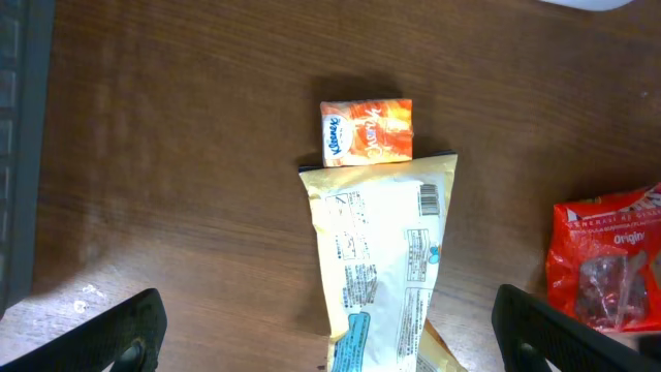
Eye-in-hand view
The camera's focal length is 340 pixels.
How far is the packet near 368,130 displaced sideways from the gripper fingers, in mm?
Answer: 30mm to the right.
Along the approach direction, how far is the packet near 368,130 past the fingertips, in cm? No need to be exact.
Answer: 19cm.
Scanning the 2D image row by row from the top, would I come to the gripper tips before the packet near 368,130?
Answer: No.
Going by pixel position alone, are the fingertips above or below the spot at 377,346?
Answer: Above.
